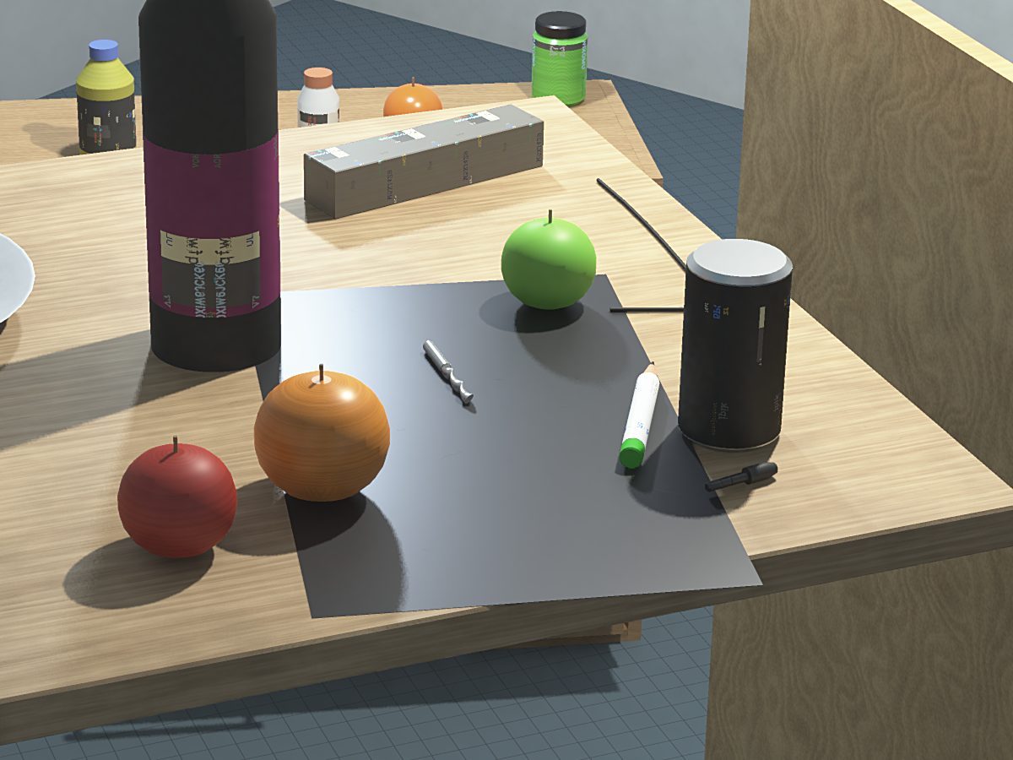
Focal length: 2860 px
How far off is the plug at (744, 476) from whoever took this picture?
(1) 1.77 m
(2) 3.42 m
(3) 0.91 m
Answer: 1
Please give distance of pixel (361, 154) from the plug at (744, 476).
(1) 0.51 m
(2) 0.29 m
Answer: 1
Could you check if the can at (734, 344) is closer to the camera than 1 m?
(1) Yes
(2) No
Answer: 2
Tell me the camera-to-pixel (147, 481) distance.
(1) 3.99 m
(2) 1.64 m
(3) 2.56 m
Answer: 2
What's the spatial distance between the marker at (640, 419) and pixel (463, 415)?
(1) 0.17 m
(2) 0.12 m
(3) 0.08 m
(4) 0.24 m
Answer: 2
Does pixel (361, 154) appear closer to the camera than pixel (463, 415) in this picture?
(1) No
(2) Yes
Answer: 1
